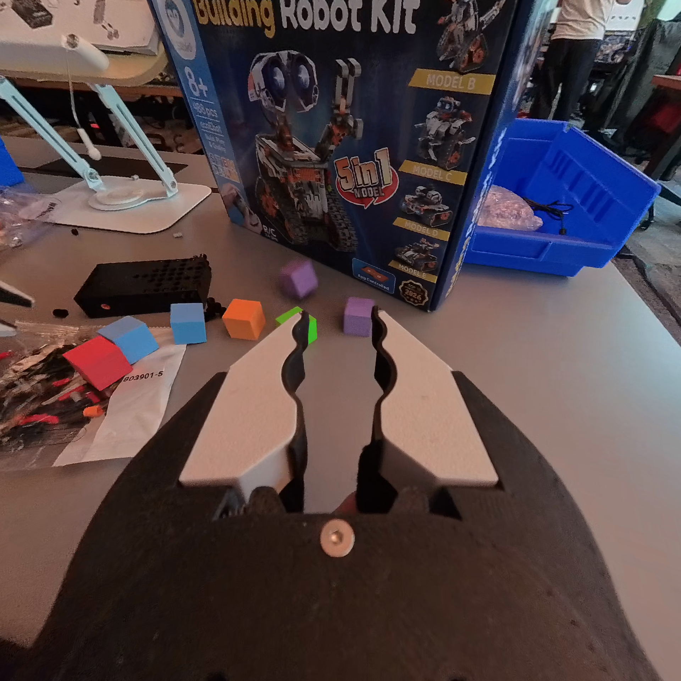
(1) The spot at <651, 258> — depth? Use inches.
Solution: Around 67.3 in.
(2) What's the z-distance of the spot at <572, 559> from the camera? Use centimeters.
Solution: Around 5.0 cm.
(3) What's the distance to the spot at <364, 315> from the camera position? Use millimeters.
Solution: Around 250 mm.
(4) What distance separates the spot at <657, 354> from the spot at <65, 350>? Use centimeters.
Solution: Around 51.1 cm.
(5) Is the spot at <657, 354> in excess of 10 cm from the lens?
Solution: Yep.
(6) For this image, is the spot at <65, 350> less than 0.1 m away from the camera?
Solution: Nope.
